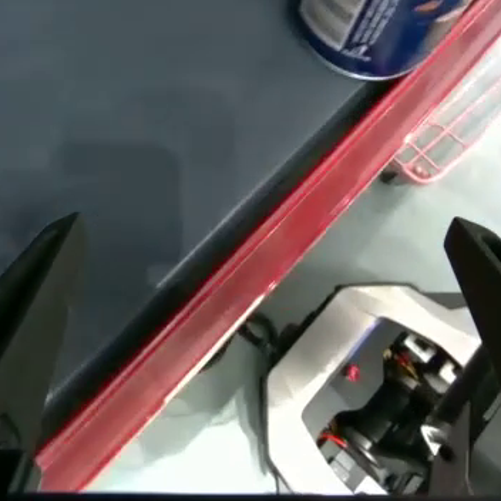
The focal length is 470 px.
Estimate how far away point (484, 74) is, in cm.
126.1
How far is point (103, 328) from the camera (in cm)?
16.3
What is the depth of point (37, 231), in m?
0.169
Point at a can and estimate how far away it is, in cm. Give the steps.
Location: (372, 29)
Opposite edges: (302, 34), (444, 34)
Span in the image = 444 − 302 = 142 px
True span ≈ 5.4 cm
Distance = focal length × true span / span in the image = 470 × 5.4 / 142 = 17.9 cm
